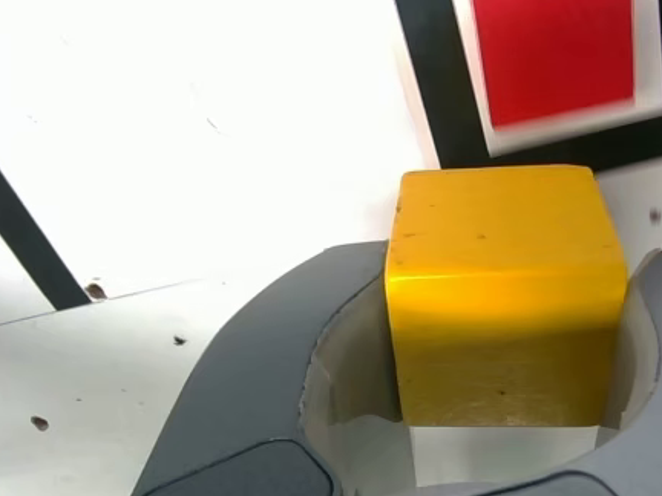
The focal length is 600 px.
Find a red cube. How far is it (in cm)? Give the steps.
Pixel: (550, 8)
Opposite edges: (480, 45), (631, 21)
Apparent size = √((631 − 480)² + (45 − 21)²) = 153 px
Actual size ≈ 4.8 cm
Depth = focal length × actual size ÷ apparent size = 600 × 4.8 ÷ 153 = 18.8 cm
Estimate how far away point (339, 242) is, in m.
0.242
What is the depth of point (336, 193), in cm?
23.0
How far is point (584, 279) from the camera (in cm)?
9.5
